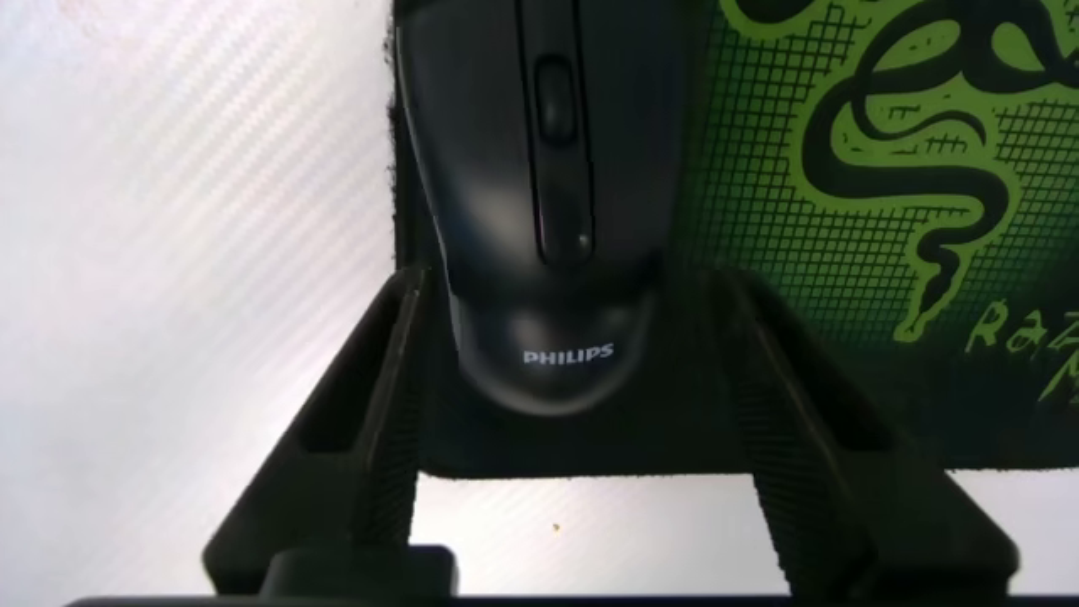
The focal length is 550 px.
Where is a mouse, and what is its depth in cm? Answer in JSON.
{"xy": [542, 81], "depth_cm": 9.2}
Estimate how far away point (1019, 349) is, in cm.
18.2
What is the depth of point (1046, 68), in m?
0.142
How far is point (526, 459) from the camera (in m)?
0.179
